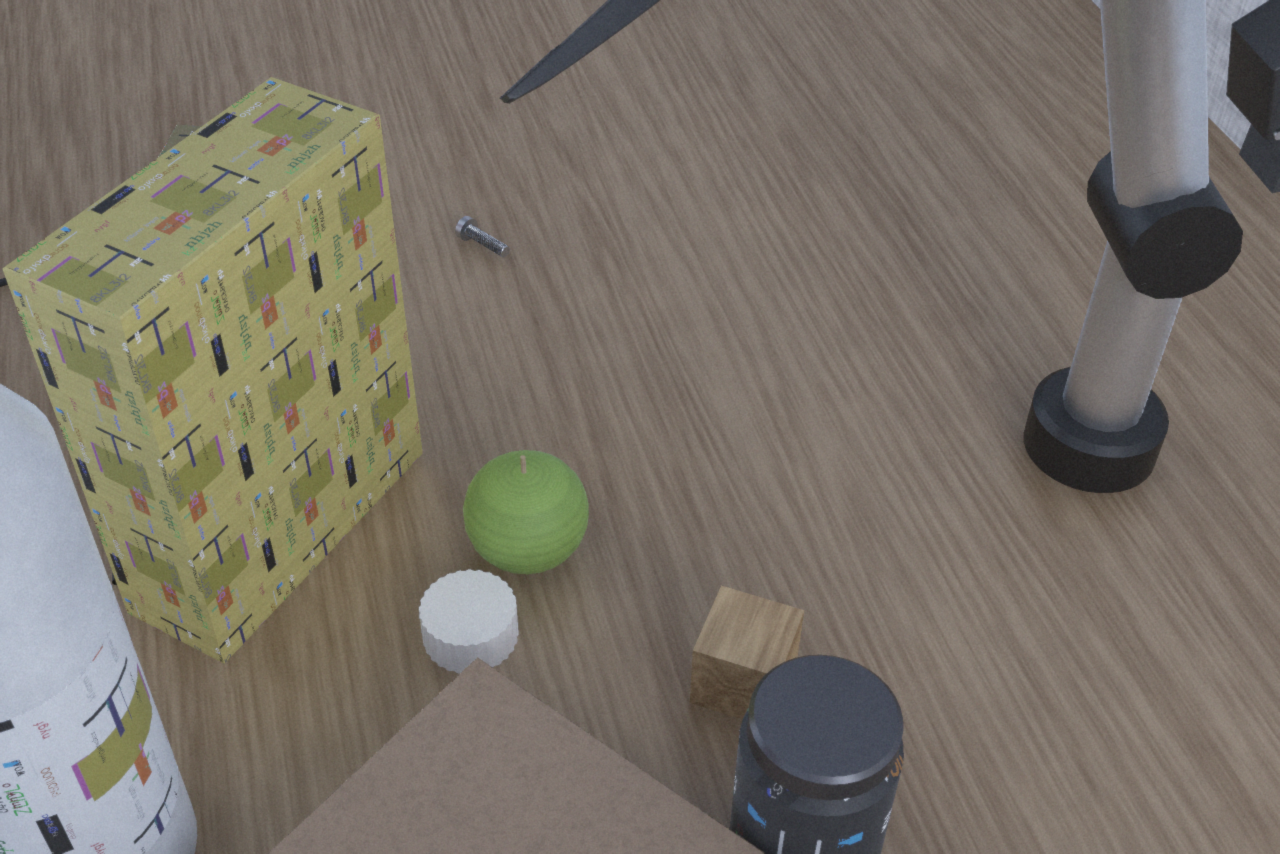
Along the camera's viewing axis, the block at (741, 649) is 671 millimetres out.
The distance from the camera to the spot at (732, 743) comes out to 683 millimetres.
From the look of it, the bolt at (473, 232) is 937 millimetres from the camera.
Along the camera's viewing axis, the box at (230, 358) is 629 millimetres out.
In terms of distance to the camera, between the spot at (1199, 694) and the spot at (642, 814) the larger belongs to the spot at (1199, 694).
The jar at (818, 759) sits 563 millimetres from the camera.
